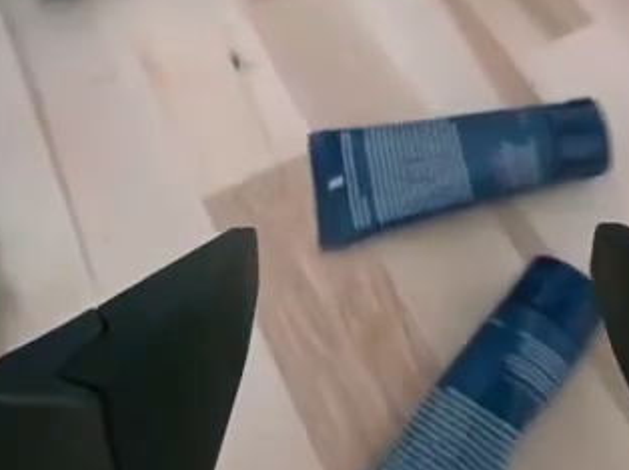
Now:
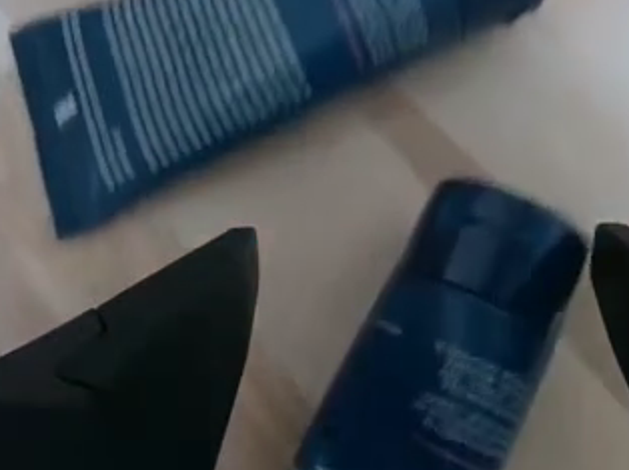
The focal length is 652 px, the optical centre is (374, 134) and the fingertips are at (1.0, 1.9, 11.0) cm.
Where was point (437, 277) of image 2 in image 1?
[528, 302]
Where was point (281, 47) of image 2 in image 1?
[461, 169]
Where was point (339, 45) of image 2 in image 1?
[491, 174]
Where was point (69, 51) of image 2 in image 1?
[343, 151]
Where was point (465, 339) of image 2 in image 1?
[537, 335]
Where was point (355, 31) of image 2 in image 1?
[500, 168]
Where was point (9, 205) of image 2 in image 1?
[296, 227]
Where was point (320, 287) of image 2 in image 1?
[456, 304]
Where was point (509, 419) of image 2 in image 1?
[556, 380]
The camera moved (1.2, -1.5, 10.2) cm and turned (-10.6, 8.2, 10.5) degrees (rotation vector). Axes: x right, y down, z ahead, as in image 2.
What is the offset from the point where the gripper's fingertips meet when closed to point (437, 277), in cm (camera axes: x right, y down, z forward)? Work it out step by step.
Match in image 1: (528, 302)
Lens distortion: small
With the camera's turn undone = (528, 302) rotated by (10.6, -8.2, -10.5) degrees = (445, 155)
Parallax in y = 155 − 277 = -122 px
Pixels from centre = 155 − 134 = 21 px
Depth = (focal length × move down − pixels from centre × move ahead) ÷ parallax = (652 × (-1.5) − 21 × 10.2) ÷ (-122) = (-978 − 214.2) ÷ (-122) = -1192.2 ÷ (-122) = 9.8 cm
Right of the camera = (x − centre x) × depth ÷ focal length = (437 − 374) × 9.8 ÷ 652 = 0.9 cm
Down from the camera = (y − centre y) × depth ÷ focal length = (277 − 134) × 9.8 ÷ 652 = 2.1 cm
From the fingertips = (right, down, depth) − fingertips = (0.9, 2.1, 9.8) − (1.0, 1.9, 11.0) = (-0.1, 0.2, -1.2) cm
Is that point where the fingertips would close? yes
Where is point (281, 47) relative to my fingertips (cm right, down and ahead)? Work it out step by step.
Match in image 1: (461, 169)
Lens distortion: small
With the camera's turn undone = (461, 169) rotated by (10.6, -8.2, -10.5) degrees = (362, 41)
Parallax in x = 362 − 281 = 81 px
Pixels from centre = 362 − 374 = -12 px
Depth = (focal length × move right − pixels from centre × move ahead) ÷ parallax = (652 × 1.2 − (-12) × 10.2) ÷ 81 = (782.4 − (-122.4)) ÷ 81 = 904.8 ÷ 81 = 11.2 cm
Right of the camera = (x − centre x) × depth ÷ focal length = (281 − 374) × 11.2 ÷ 652 = -1.6 cm
Down from the camera = (y − centre y) × depth ÷ focal length = (47 − 134) × 11.2 ÷ 652 = -1.5 cm
From the fingertips = (right, down, depth) − fingertips = (-1.6, -1.5, 11.2) − (1.0, 1.9, 11.0) = (-2.6, -3.4, 0.2) cm
Is that point where the fingertips would close? no
